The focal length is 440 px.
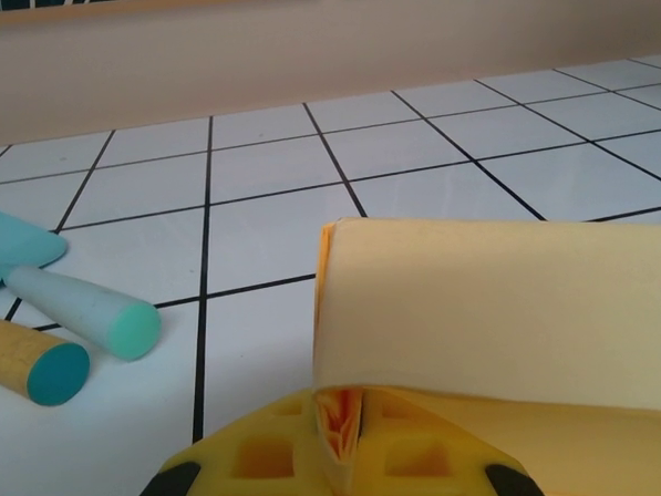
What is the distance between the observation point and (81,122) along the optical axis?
1.561 ft

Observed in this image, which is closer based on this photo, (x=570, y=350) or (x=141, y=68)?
(x=570, y=350)

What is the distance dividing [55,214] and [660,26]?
0.704 meters

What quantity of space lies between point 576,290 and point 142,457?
0.506ft

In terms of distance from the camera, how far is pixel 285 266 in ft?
0.796

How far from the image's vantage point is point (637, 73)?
0.476m

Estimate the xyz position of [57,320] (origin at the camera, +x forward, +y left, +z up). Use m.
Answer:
(0.203, 0.127, -0.034)

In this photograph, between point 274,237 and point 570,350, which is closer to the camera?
point 570,350

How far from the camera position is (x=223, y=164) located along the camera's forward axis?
0.362m

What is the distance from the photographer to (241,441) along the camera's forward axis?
6.9 centimetres

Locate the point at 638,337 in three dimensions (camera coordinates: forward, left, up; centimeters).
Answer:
(6.1, -4.4, -1.3)

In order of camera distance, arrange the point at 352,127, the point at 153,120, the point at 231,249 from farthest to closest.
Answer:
the point at 153,120 → the point at 352,127 → the point at 231,249

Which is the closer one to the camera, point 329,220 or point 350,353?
point 350,353

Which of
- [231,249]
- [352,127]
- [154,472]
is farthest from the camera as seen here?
[352,127]

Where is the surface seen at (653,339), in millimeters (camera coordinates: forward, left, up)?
(60, -46, -13)

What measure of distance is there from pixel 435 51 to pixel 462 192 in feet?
0.960

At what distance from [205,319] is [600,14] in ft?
1.940

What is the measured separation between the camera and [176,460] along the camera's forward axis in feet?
0.210

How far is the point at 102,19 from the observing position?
43.4cm

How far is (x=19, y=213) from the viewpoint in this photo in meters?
0.319

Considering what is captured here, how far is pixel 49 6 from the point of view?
42.2 cm

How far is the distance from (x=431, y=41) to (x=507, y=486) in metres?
0.531
